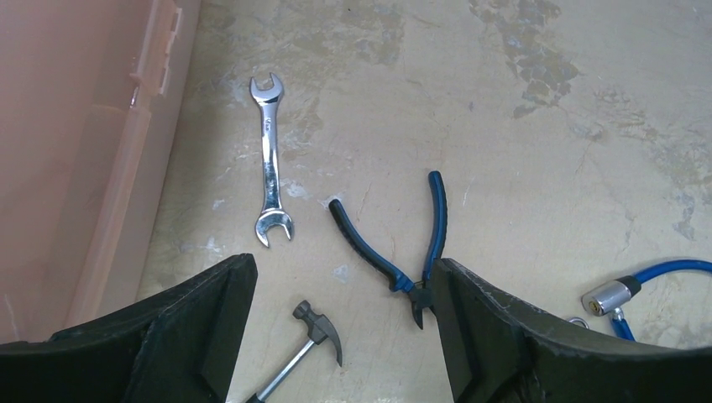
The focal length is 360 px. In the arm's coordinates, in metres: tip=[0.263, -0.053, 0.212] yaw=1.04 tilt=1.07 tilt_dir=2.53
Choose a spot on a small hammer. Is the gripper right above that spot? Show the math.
Small hammer: pixel (320, 327)
Going straight down, the gripper lands at: (316, 276)
Error right in the image ≈ 0.004 m
Error up in the image ≈ -0.044 m
Image right, in the arm's axes = (cos(yaw), sin(yaw)) = (cos(1.04), sin(1.04)) = (0.506, 0.862)
Image up, in the arm's axes = (-sin(yaw), cos(yaw)) = (-0.862, 0.506)
Move = error right × image right + error up × image up = 0.004 × (0.506, 0.862) + (-0.044) × (-0.862, 0.506) = (0.040, -0.019) m
Goal = tip + move = (0.263, -0.053) + (0.040, -0.019) = (0.303, -0.072) m
Distance to move = √(0.040² + (-0.019)²) = 0.044 m
Lined up (within 0.02 m)? 0.044 ≥ 0.02, so no
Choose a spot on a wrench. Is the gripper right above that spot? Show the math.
Wrench: pixel (268, 96)
Going straight down, the gripper lands at: (316, 276)
Error right in the image ≈ -0.055 m
Error up in the image ≈ 0.176 m
Image right, in the arm's axes = (cos(yaw), sin(yaw)) = (cos(1.04), sin(1.04)) = (0.506, 0.862)
Image up, in the arm's axes = (-sin(yaw), cos(yaw)) = (-0.862, 0.506)
Move = error right × image right + error up × image up = -0.055 × (0.506, 0.862) + 0.176 × (-0.862, 0.506) = (-0.180, 0.042) m
Goal = tip + move = (0.263, -0.053) + (-0.180, 0.042) = (0.083, -0.011) m
Distance to move = √((-0.180)² + 0.042²) = 0.185 m
Lined up (within 0.02 m)? 0.185 ≥ 0.02, so no
